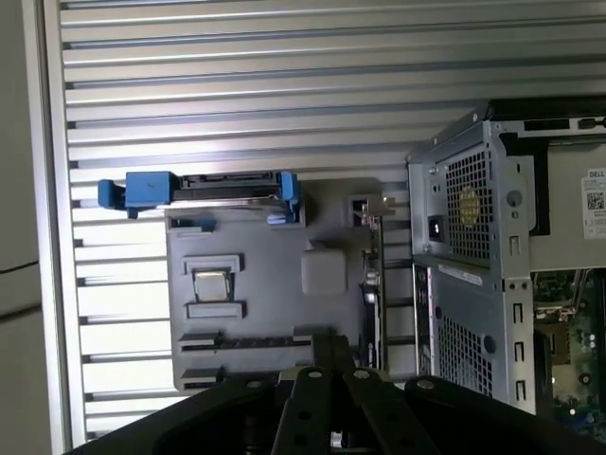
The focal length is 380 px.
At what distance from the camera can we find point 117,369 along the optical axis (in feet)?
1.253

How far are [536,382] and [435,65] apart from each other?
302mm

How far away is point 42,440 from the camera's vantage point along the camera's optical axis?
1.180m

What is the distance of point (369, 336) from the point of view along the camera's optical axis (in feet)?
0.995

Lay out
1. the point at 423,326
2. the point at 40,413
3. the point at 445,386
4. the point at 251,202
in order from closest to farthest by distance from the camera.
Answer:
the point at 445,386 < the point at 251,202 < the point at 423,326 < the point at 40,413

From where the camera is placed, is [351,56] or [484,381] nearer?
[484,381]

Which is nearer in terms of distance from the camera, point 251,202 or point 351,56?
point 251,202

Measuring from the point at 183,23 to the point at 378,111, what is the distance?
0.218 metres

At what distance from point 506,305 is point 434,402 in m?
0.137

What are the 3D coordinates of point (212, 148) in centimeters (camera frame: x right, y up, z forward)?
(-9.2, 8.4, 38.0)

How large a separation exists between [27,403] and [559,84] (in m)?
1.550

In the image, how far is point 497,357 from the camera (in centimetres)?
22.0

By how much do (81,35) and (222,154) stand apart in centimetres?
18.8

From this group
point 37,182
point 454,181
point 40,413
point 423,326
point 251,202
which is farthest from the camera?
point 40,413

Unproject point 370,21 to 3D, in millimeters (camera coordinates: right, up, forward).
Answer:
(69, 214, 379)

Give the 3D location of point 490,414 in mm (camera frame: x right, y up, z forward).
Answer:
(46, -45, 90)

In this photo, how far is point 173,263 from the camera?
0.372 metres

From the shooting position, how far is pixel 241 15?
37.8 cm

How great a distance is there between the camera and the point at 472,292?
249 mm

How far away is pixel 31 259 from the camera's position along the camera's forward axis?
115.5cm

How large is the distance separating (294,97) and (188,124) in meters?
0.110

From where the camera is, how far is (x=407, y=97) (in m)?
0.380

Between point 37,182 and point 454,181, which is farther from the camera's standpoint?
point 37,182
